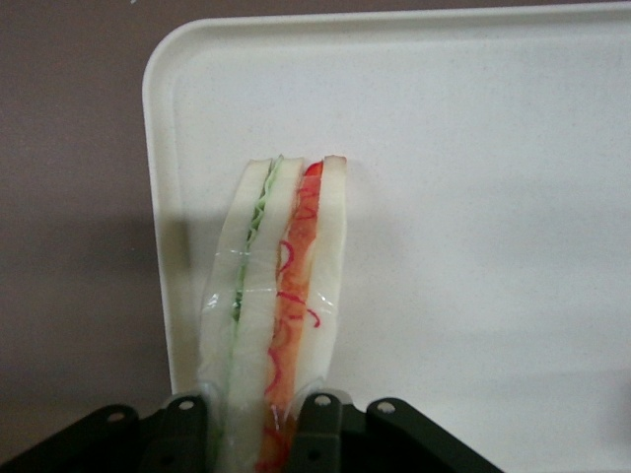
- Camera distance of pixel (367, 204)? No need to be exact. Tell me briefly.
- The depth is 200mm.
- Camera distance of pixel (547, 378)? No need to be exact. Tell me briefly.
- The depth is 213mm.
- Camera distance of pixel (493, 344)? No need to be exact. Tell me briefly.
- The depth is 211mm.
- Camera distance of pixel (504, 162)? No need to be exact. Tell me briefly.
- The depth is 198mm.
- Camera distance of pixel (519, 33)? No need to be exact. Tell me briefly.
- The depth is 189mm.
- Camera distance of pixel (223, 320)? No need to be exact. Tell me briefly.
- The depth is 131mm.
